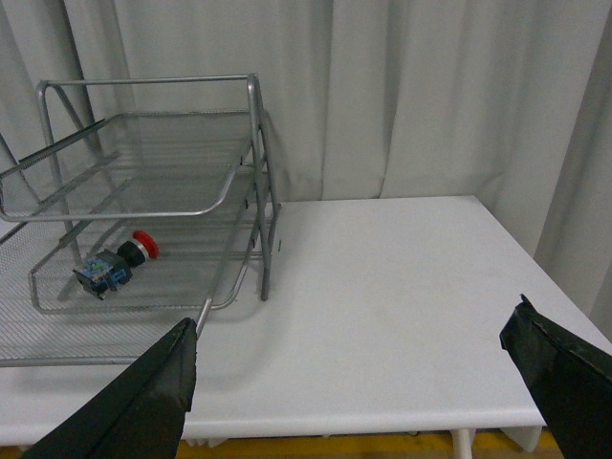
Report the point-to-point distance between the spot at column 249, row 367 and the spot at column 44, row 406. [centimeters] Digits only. 20.9
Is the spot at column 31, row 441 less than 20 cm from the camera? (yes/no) No
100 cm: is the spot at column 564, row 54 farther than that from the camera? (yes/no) No
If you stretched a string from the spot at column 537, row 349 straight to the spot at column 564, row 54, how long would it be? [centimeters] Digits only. 64.7
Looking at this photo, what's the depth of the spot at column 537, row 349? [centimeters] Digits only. 8.8
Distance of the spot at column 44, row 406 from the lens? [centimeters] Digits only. 38.5
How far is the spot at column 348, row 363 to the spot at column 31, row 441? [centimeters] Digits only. 32.2
